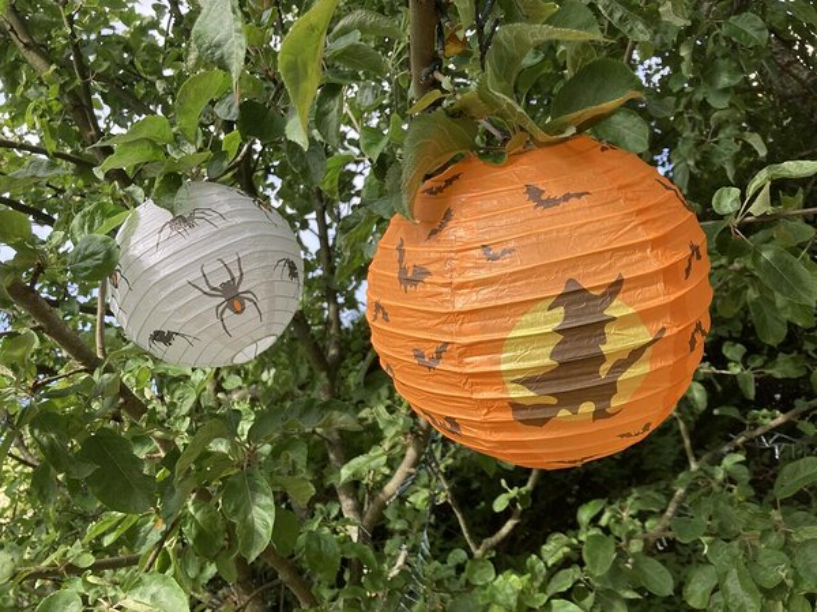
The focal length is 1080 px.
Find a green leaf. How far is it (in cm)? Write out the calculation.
Pixel: (518, 51)
Edge pixels: (485, 72), (598, 34)
Span in pixels = sqrt((598 - 485)^2 + (72 - 34)^2) = 119 px
True span ≈ 9.0 cm
Depth = focal length * true span / span in pixels = 1080 * 9.0 / 119 = 81.7 cm
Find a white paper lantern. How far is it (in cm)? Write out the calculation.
Pixel: (206, 278)
Edge pixels: (110, 302), (300, 255)
Span in pixels = sqrt((300 - 110)^2 + (302 - 255)^2) = 196 px
True span ≈ 17.7 cm
Depth = focal length * true span / span in pixels = 1080 * 17.7 / 196 = 97.5 cm
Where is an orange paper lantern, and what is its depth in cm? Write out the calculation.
Pixel: (545, 302)
Edge pixels: (379, 351), (706, 256)
Span in pixels = sqrt((706 - 379)^2 + (351 - 256)^2) = 341 px
True span ≈ 26.0 cm
Depth = focal length * true span / span in pixels = 1080 * 26.0 / 341 = 82.3 cm
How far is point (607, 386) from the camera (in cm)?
81.9
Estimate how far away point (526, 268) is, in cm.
80.0
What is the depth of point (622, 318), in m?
0.804
